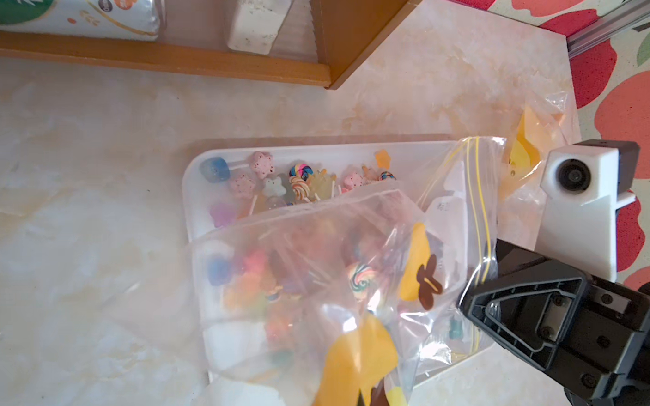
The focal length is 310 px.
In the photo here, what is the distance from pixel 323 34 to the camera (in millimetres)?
348

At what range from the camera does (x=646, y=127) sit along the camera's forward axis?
1.902ft

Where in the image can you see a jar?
(259, 15)

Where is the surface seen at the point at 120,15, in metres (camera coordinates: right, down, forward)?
(-0.140, -0.119, 0.225)

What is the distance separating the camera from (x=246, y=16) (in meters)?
0.26

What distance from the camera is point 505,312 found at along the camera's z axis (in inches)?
7.21

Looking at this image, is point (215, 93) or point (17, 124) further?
point (215, 93)

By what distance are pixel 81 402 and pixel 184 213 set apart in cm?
15.4

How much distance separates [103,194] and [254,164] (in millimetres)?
125

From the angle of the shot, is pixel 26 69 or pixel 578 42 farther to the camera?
pixel 578 42

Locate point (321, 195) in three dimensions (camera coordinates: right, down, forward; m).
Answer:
(-0.004, -0.007, 0.333)

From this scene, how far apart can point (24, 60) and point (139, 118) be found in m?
0.08

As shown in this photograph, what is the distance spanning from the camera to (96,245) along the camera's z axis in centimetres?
25.1

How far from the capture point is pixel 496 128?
493mm

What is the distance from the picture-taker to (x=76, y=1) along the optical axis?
0.21m

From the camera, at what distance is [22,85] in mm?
248

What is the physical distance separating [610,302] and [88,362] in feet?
1.17

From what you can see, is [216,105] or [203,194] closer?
[203,194]
